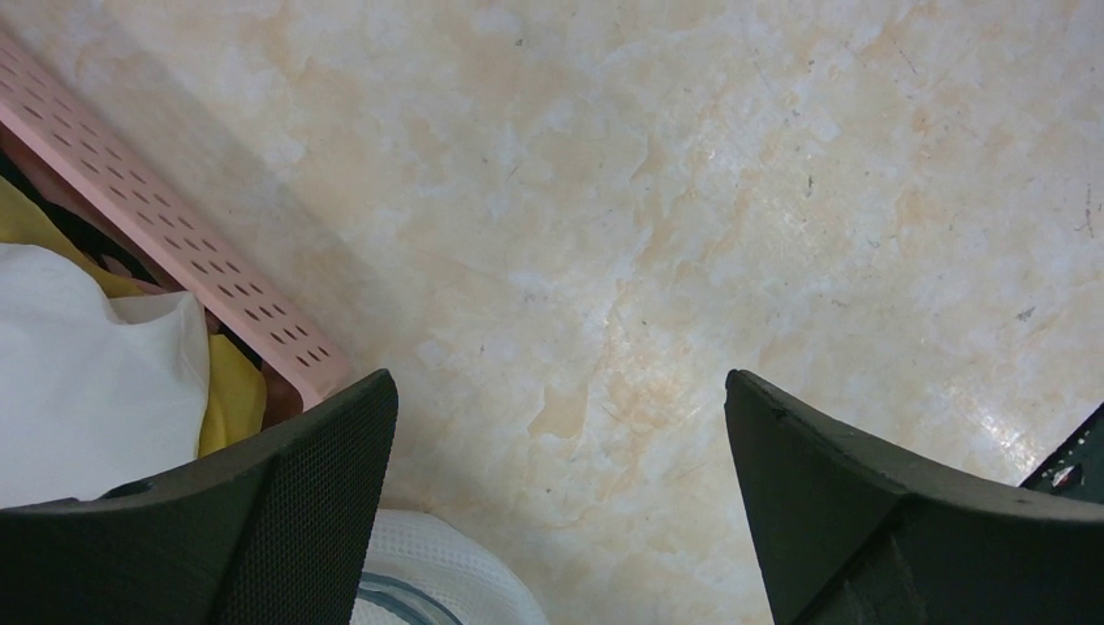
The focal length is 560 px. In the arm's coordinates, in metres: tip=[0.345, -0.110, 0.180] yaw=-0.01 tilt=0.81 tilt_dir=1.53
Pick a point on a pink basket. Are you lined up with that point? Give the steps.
Pink basket: at (59, 129)
Spot straight below the gripper: (550, 328)
Gap right in the image ≈ -0.212 m
Gap up in the image ≈ 0.091 m
Image right, in the arm's axes = (cos(yaw), sin(yaw)) = (cos(-0.01), sin(-0.01)) = (1.000, -0.010)
Image up, in the arm's axes = (-sin(yaw), cos(yaw)) = (0.010, 1.000)
Move = gap right · image right + gap up · image up = -0.212 · (1.000, -0.010) + 0.091 · (0.010, 1.000) = (-0.211, 0.093) m
Target = tip + move = (0.345, -0.110) + (-0.211, 0.093) = (0.134, -0.017) m
Length of the move = √((-0.211)² + 0.093²) = 0.231 m
Lined up (within 0.02 m)? 0.231 ≥ 0.02, so no
